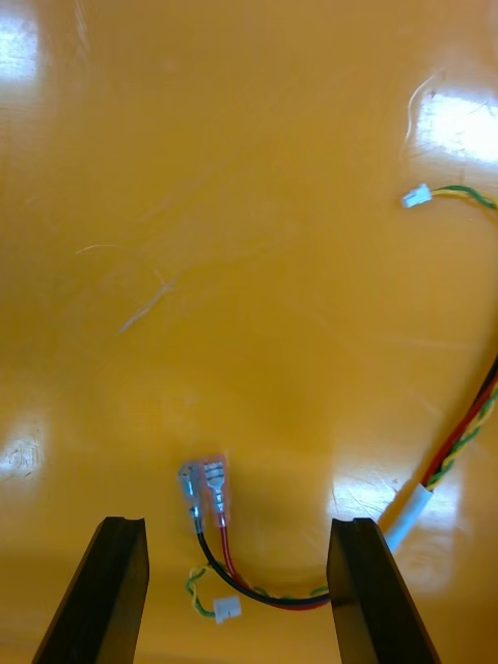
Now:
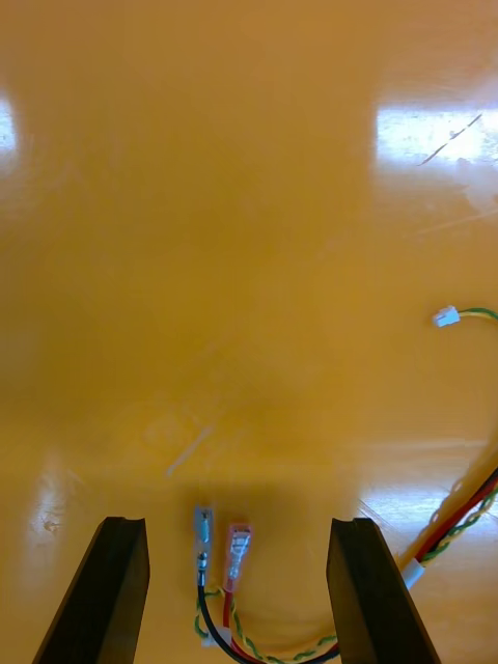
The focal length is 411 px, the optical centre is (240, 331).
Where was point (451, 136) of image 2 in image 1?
out of view
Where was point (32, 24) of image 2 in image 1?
out of view
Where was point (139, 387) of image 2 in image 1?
[111, 182]
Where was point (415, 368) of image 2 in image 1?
[425, 206]
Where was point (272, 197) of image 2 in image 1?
out of view
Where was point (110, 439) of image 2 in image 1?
[71, 243]
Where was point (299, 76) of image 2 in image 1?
out of view
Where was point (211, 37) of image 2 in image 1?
out of view
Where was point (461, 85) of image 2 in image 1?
out of view
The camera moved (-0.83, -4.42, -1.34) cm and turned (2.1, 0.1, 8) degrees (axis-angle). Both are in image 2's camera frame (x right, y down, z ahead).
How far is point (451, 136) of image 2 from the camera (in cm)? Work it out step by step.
Match in image 1: out of view, so can't triangulate
Depth by eye ~ 10.0 cm
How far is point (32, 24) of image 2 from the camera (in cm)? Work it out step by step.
Match in image 1: out of view, so can't triangulate
Depth by eye ~ 9.2 cm
